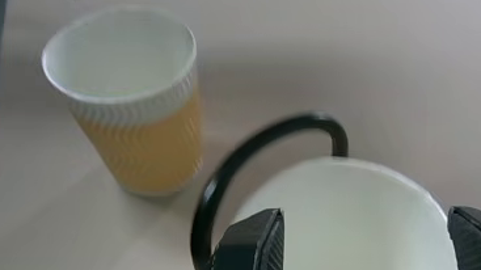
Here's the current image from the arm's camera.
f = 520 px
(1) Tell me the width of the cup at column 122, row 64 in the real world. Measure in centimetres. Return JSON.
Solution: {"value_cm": 6.5}
